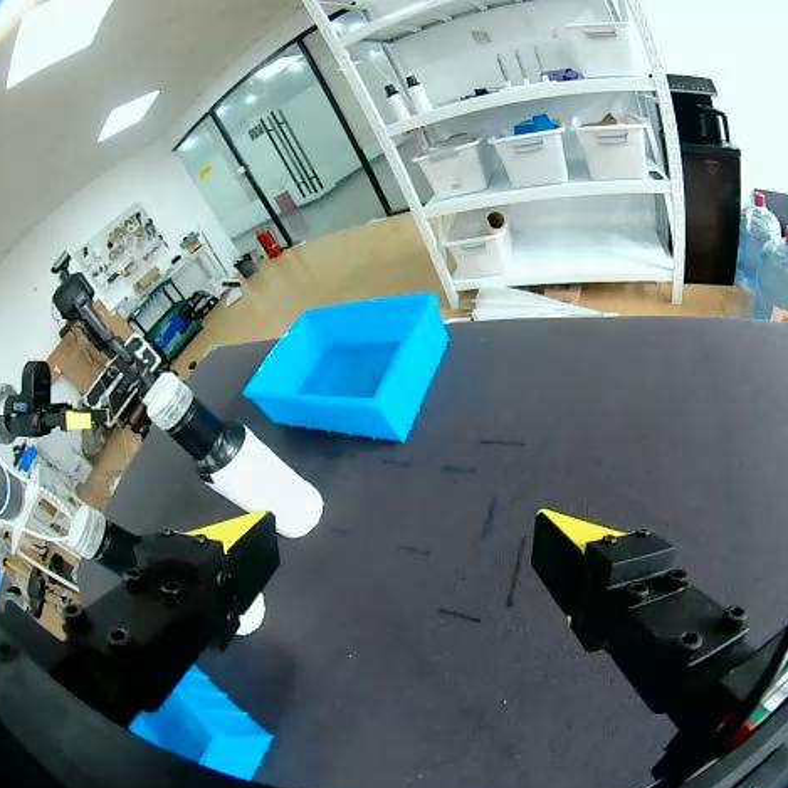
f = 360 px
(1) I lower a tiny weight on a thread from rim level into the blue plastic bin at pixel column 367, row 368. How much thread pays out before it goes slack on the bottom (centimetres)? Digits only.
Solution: 6.8
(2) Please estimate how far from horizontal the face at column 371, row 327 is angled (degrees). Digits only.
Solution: 85
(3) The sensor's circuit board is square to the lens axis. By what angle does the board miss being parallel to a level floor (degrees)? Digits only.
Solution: 49
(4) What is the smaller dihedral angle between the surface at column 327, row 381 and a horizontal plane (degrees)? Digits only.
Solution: 1
